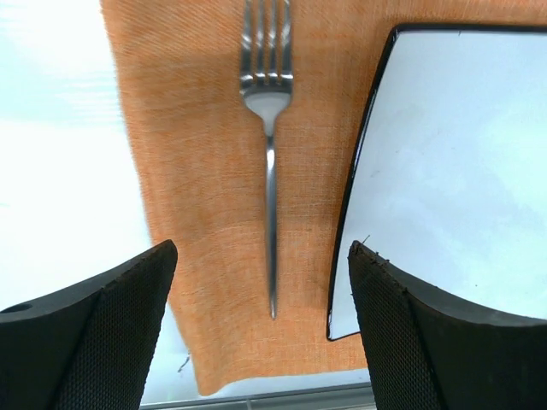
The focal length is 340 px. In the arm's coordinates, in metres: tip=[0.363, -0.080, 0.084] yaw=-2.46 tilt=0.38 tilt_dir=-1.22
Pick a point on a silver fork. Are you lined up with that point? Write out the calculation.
Silver fork: pixel (267, 79)
Spot straight below the gripper: (251, 186)
Offset right in the image ≈ 0.009 m
Offset up in the image ≈ 0.061 m
Image right, in the arm's axes = (cos(yaw), sin(yaw)) = (cos(-2.46), sin(-2.46)) = (-0.777, -0.630)
Image up, in the arm's axes = (-sin(yaw), cos(yaw)) = (0.630, -0.777)
Move = offset right × image right + offset up × image up = 0.009 × (-0.777, -0.630) + 0.061 × (0.630, -0.777) = (0.031, -0.053) m
Target = tip + move = (0.363, -0.080) + (0.031, -0.053) = (0.394, -0.133) m
Distance to move = √(0.031² + (-0.053)²) = 0.061 m
Lined up (within 0.02 m)? 0.061 ≥ 0.02, so no
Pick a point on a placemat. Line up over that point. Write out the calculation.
Placemat: pixel (197, 140)
Spot straight below the gripper: (251, 186)
Offset right in the image ≈ -0.029 m
Offset up in the image ≈ 0.031 m
Image right, in the arm's axes = (cos(yaw), sin(yaw)) = (cos(-2.46), sin(-2.46)) = (-0.777, -0.630)
Image up, in the arm's axes = (-sin(yaw), cos(yaw)) = (0.630, -0.777)
Move = offset right × image right + offset up × image up = -0.029 × (-0.777, -0.630) + 0.031 × (0.630, -0.777) = (0.042, -0.006) m
Target = tip + move = (0.363, -0.080) + (0.042, -0.006) = (0.405, -0.086) m
Distance to move = √(0.042² + (-0.006)²) = 0.042 m
Lined up to begin with (within 0.02 m)? 0.042 ≥ 0.02, so no
